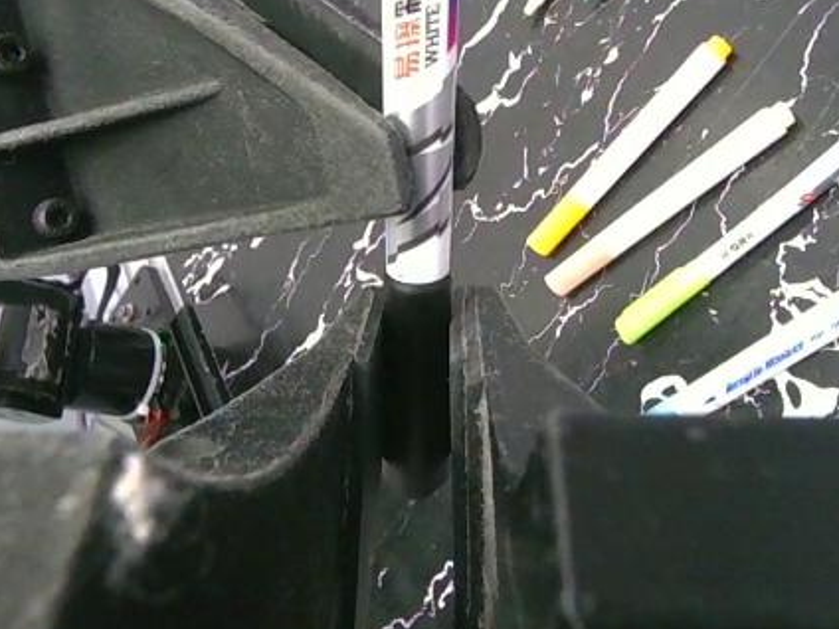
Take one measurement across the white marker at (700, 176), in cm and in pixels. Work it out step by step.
Actual span ≈ 12.1 cm
Edges: (550, 289), (788, 111)
Span in pixels = √((788 − 550)² + (289 − 111)²) = 297 px
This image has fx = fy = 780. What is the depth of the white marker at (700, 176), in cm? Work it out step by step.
Distance from the camera = focal length × actual span ÷ span in pixels = 780 × 12.1 ÷ 297 = 31.8 cm
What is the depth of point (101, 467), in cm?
3.3
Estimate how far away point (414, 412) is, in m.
0.123
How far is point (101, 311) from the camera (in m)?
0.639
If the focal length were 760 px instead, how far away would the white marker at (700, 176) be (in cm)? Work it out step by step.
Distance from the camera = focal length × actual span ÷ span in pixels = 760 × 12.1 ÷ 297 = 31.0 cm
